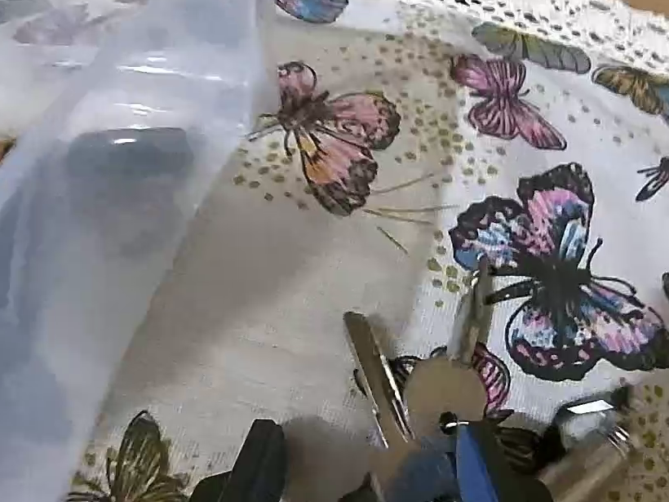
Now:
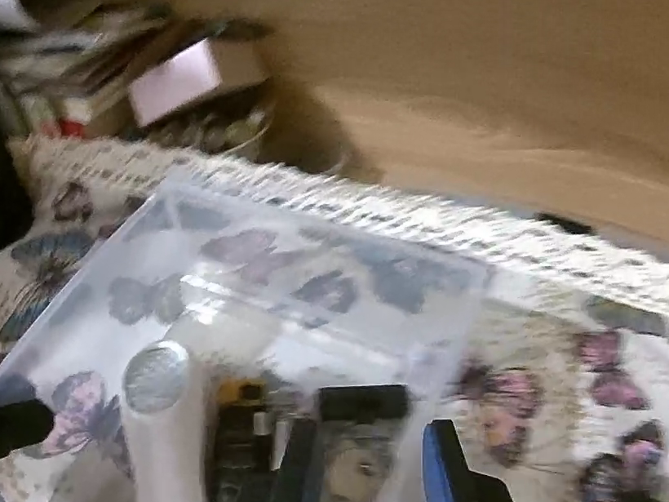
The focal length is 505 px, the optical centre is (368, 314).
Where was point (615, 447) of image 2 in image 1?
[513, 191]
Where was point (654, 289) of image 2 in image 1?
[569, 19]
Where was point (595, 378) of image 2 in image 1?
[480, 103]
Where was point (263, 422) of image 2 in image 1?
hidden
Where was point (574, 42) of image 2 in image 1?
out of view
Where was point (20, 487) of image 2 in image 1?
out of view
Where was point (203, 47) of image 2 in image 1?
out of view
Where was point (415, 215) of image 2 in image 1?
out of view
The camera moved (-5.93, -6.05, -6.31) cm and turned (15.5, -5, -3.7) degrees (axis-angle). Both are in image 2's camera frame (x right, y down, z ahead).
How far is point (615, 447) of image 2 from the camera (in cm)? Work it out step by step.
Same point in image 1: (513, 191)
Lens distortion: too large to triangulate
Estimated depth: about 22.6 cm
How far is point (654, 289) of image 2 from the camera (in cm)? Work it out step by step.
Same point in image 1: (569, 19)
Lens distortion: too large to triangulate
Estimated depth: about 27.8 cm
